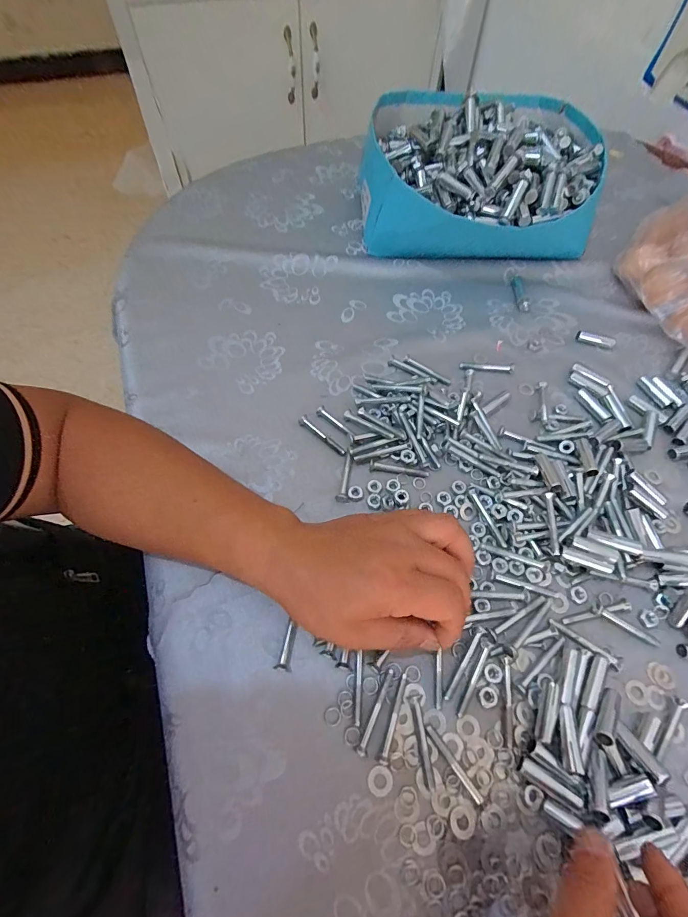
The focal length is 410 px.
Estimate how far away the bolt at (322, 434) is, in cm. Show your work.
Opposite edges: (300, 418), (345, 455)
Real span ≈ 5.5 cm
Apparent span = √((345 - 300)² + (455 - 418)²) = 58 px
Depth = focal length · real span / apparent span = 410 · 5.5 / 58 = 38.9 cm
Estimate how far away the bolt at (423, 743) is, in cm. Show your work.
Opposite edges: (414, 694), (431, 792)
Real span ≈ 6.8 cm
Apparent span = √((431 - 414)² + (792 - 694)²) = 99 px
Depth = focal length · real span / apparent span = 410 · 6.8 / 99 = 28.2 cm
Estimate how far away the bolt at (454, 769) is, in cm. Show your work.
Opposite edges: (426, 725), (482, 806)
Real span ≈ 6.6 cm
Apparent span = √((482 - 426)² + (806 - 725)²) = 98 px
Depth = focal length · real span / apparent span = 410 · 6.6 / 98 = 27.6 cm
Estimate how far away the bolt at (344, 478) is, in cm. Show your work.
Opposite edges: (347, 453), (342, 503)
Real span ≈ 4.5 cm
Apparent span = √((347 - 342)² + (503 - 453)²) = 50 px
Depth = focal length · real span / apparent span = 410 · 4.5 / 50 = 36.9 cm
